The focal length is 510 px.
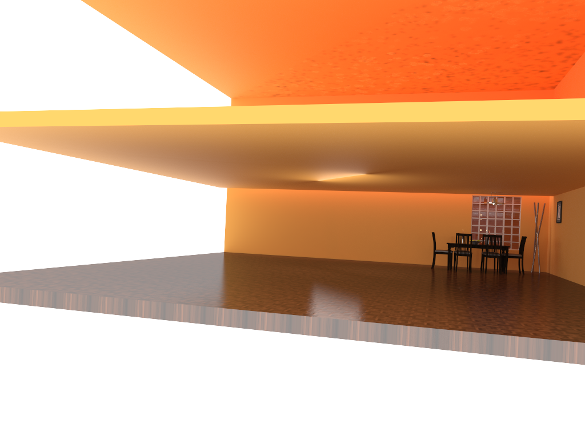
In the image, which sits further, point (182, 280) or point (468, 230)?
point (468, 230)

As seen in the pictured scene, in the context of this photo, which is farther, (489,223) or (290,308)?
(489,223)

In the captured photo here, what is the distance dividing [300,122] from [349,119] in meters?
0.44

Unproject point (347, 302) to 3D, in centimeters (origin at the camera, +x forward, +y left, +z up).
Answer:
(546, -59, -89)

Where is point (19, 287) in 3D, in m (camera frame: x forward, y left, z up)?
(5.45, 2.94, -0.73)

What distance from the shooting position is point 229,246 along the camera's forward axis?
45.1 feet

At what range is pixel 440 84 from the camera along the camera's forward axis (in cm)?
1166

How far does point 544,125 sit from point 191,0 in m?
5.78

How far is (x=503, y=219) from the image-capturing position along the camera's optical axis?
11882 millimetres

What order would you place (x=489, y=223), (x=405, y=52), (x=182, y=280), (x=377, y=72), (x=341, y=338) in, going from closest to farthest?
1. (x=341, y=338)
2. (x=182, y=280)
3. (x=405, y=52)
4. (x=377, y=72)
5. (x=489, y=223)

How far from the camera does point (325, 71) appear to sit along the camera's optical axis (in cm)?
1104

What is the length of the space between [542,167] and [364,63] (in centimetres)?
482

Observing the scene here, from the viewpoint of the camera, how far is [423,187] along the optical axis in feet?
34.7

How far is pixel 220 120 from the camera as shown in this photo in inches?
187

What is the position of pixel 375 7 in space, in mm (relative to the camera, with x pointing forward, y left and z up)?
(7752, -1272, 3247)

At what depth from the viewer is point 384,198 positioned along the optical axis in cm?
1264

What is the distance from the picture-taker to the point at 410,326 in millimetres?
4241

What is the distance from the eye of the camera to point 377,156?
6.36 metres

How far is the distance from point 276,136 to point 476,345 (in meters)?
2.78

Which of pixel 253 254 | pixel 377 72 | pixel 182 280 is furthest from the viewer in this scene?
pixel 253 254

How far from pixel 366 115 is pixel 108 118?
260 cm

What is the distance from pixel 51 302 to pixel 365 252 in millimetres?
8666

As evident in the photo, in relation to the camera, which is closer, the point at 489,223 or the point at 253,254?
the point at 489,223
